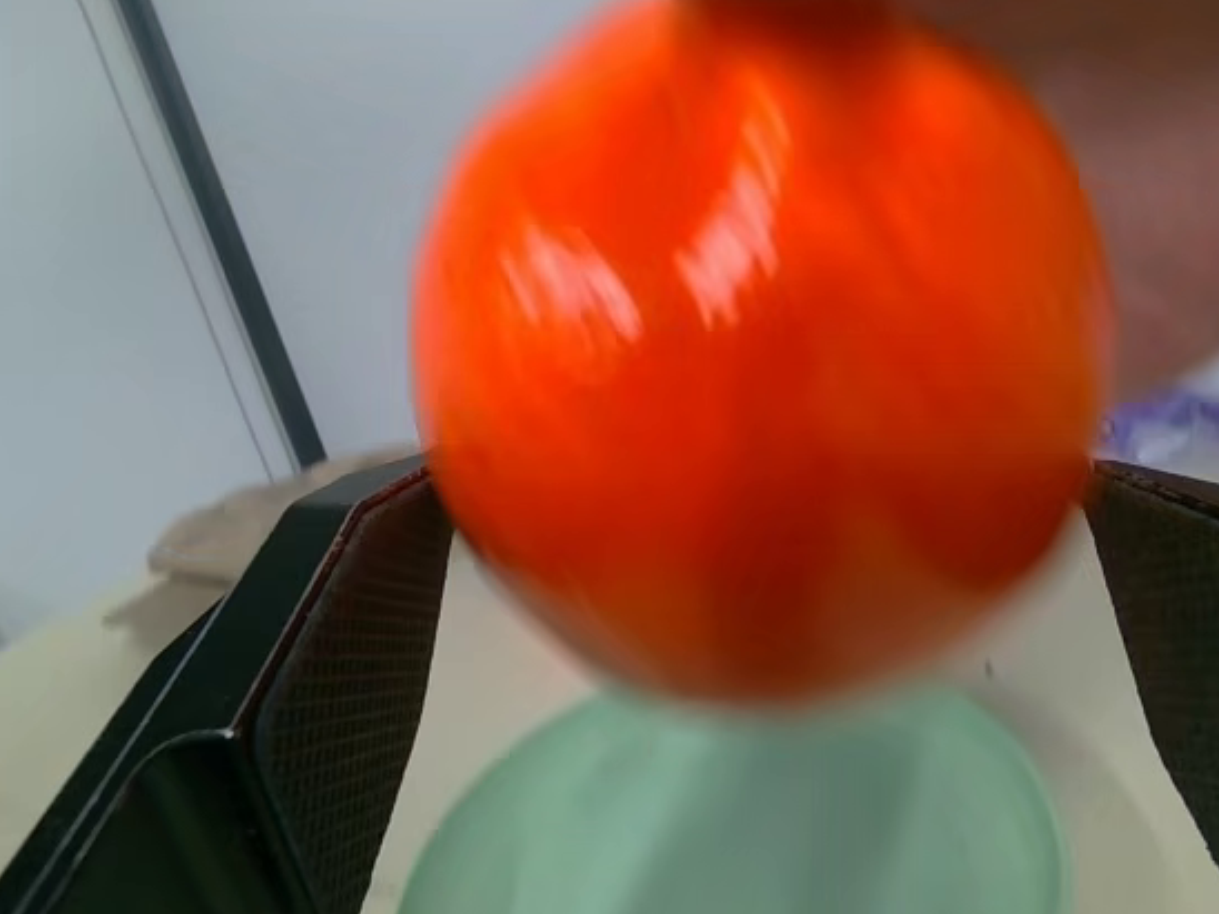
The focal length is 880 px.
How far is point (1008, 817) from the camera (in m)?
0.25
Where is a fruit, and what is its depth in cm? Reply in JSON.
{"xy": [764, 283], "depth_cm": 6.8}
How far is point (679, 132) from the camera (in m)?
0.07
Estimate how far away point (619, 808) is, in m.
0.31
